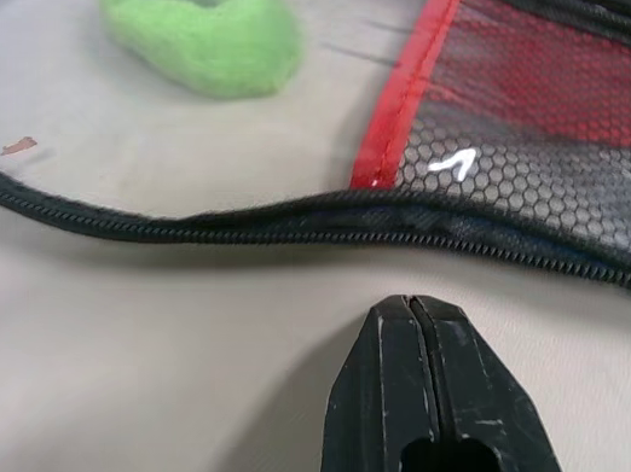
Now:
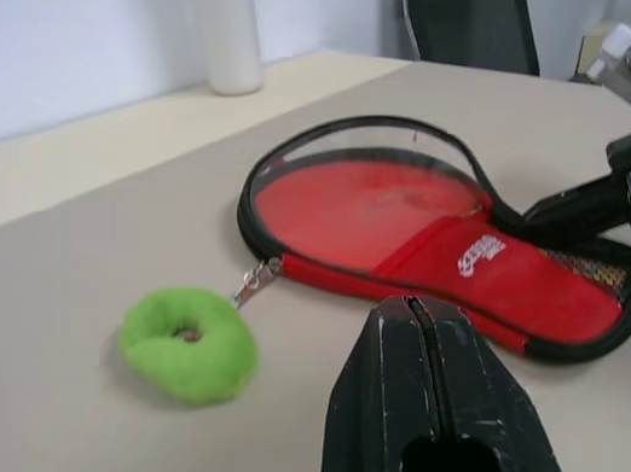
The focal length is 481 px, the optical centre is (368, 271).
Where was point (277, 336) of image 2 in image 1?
[326, 24]
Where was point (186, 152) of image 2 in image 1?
out of view
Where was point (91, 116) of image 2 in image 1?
out of view
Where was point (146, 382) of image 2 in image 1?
[145, 62]
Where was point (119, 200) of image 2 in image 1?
out of view
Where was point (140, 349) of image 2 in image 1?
[132, 8]
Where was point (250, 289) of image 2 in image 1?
out of view
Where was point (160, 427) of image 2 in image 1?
[174, 115]
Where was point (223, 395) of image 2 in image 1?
[261, 81]
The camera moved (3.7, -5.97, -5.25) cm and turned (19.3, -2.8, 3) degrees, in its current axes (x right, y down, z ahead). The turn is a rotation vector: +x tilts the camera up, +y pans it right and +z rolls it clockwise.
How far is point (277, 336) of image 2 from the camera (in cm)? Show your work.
Match in image 1: (326, 24)
Lens distortion: small
Without the rotation = (326, 24) rotated by (-19.3, 2.8, -3) degrees = (345, 206)
Shift in y = 206 - 336 = -130 px
Pixels from centre = 206 - 271 = -65 px
Depth = (focal length * move down - pixels from centre * move ahead) / shift = (481 * (-5.97) - (-65) * (-5.25)) / (-130) = (-2871.57 - 341.25) / (-130) = -3212.82 / (-130) = 24.7 cm
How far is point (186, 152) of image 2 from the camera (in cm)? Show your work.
Match in image 1: out of view, so can't triangulate
Depth by eye ≈ 45.5 cm
